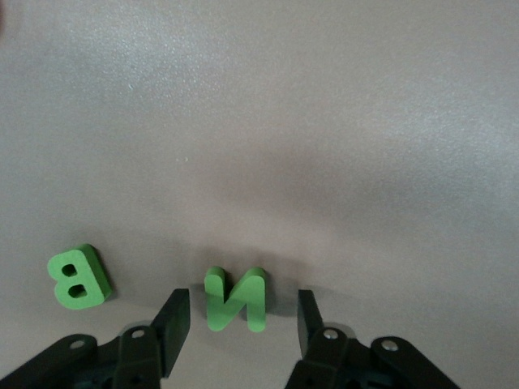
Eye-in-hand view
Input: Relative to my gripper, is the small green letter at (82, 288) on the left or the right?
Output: left
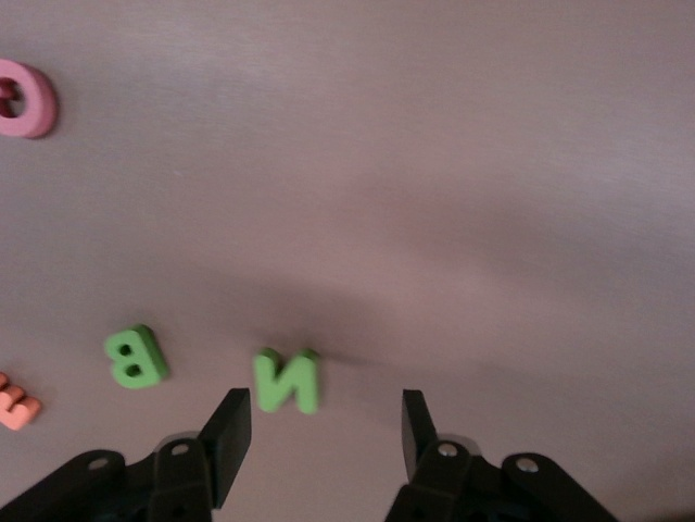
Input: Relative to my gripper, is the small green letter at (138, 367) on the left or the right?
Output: left
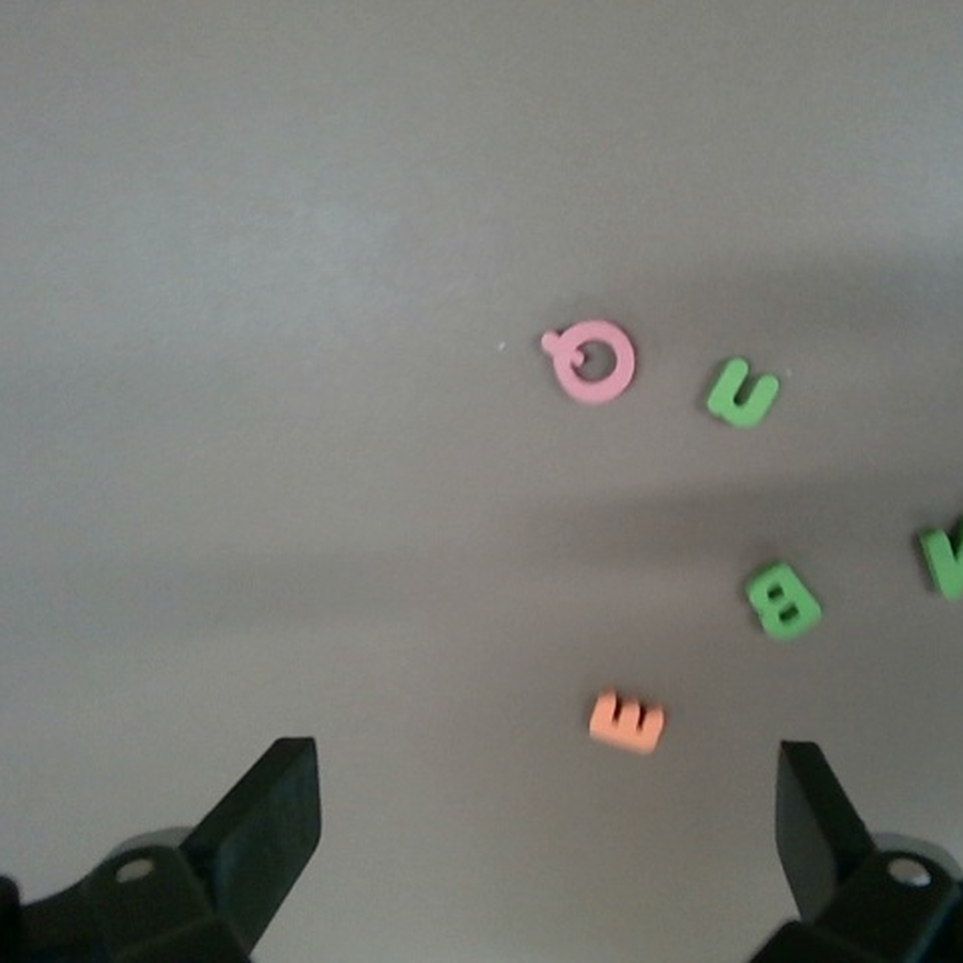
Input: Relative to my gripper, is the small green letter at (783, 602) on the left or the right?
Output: right
